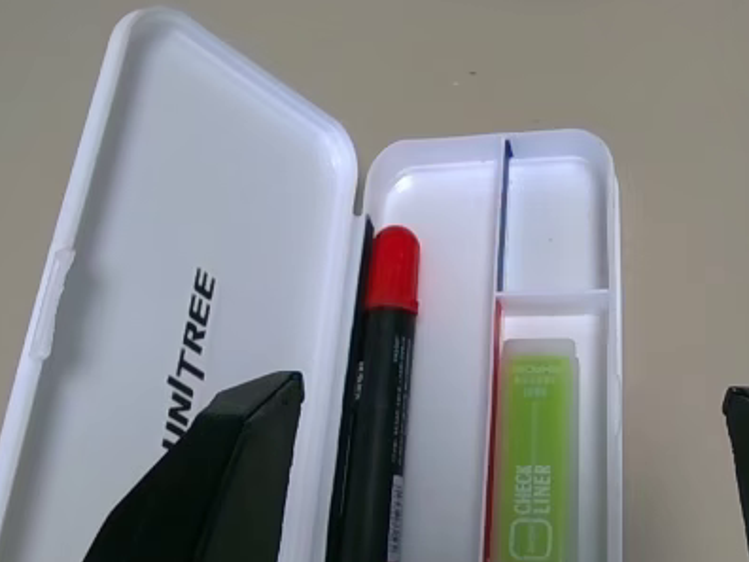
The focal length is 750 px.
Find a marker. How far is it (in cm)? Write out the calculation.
Position in the image: (379, 424)
Edge pixels: (357, 416), (407, 420)
Apparent size = √((407 − 357)² + (420 − 416)²) = 50 px
True size ≈ 1.6 cm
Distance = focal length × true size / apparent size = 750 × 1.6 / 50 = 24.0 cm
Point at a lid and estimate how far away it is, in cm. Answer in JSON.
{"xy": [104, 299], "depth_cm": 19.2}
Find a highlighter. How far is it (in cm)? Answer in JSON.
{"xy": [536, 509], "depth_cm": 21.5}
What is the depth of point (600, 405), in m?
0.233
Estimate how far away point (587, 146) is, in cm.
25.9
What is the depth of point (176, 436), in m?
0.203
